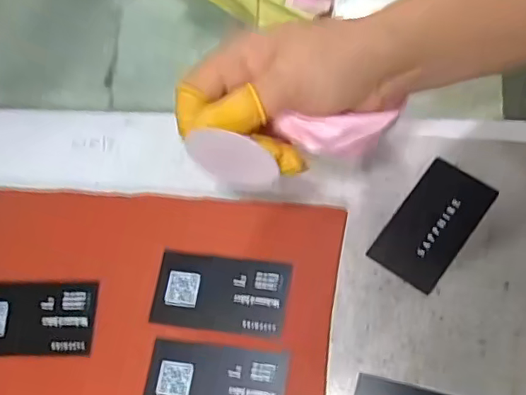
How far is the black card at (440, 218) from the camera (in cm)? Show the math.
Edge pixels: (469, 173), (397, 277)
True size ≈ 8.4 cm
Apparent size = √((469 - 397)² + (277 - 173)²) = 126 px
Focal length ≈ 540 px
Depth = focal length · true size / apparent size = 540 · 8.4 / 126 = 36.0 cm
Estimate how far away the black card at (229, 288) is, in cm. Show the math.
Edge pixels: (155, 287), (286, 302)
True size ≈ 8.5 cm
Apparent size = √((286 - 155)² + (302 - 287)²) = 132 px
Depth = focal length · true size / apparent size = 540 · 8.5 / 132 = 34.8 cm
